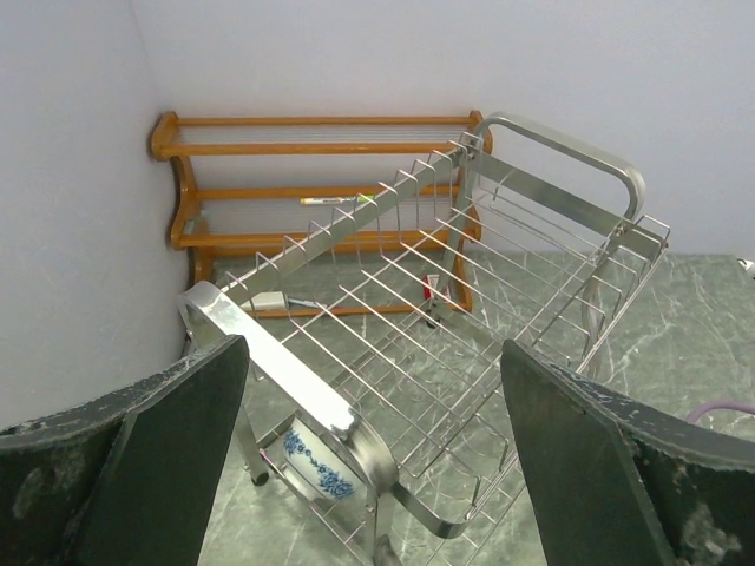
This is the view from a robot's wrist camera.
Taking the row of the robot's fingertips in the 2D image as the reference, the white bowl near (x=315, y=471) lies below it.
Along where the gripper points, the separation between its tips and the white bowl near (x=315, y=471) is 9.3 centimetres.
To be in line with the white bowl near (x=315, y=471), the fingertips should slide 7.1 centimetres left.
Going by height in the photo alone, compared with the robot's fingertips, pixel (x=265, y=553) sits lower.
